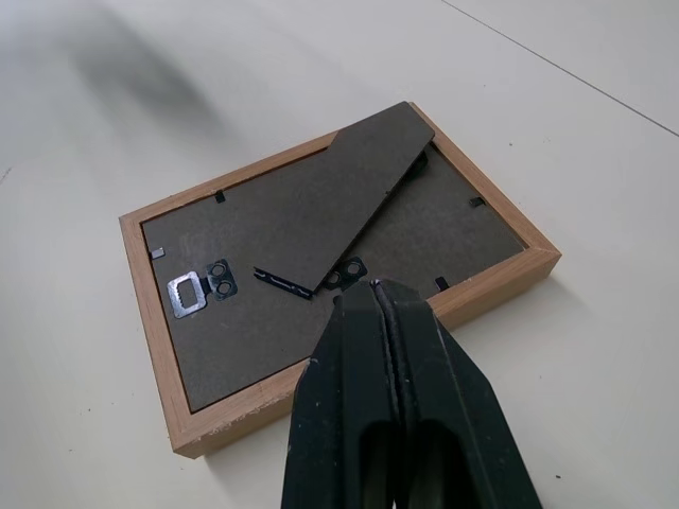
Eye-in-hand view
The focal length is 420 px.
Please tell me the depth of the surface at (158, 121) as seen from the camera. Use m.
0.283 metres.
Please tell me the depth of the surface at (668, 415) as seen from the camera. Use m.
0.162 metres.
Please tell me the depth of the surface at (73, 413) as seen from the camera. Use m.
0.176 metres.
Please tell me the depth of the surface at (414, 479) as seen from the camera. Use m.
0.062 metres.
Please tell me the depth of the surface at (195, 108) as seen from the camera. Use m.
0.285 metres.
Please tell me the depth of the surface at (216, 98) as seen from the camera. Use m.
0.290 metres.
